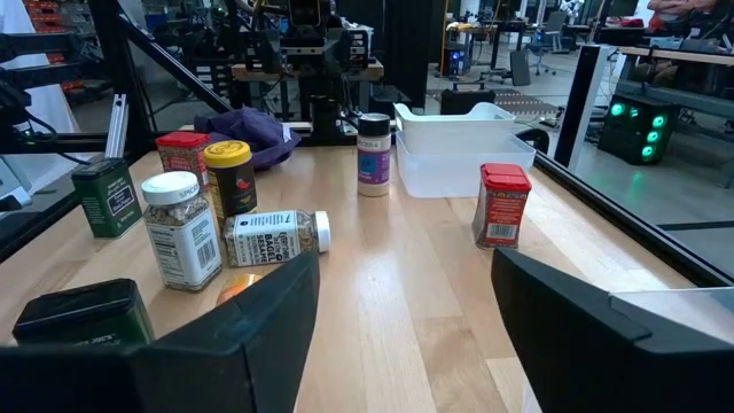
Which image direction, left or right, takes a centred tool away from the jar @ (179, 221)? right
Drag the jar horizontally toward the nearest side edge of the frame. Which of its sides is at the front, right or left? left
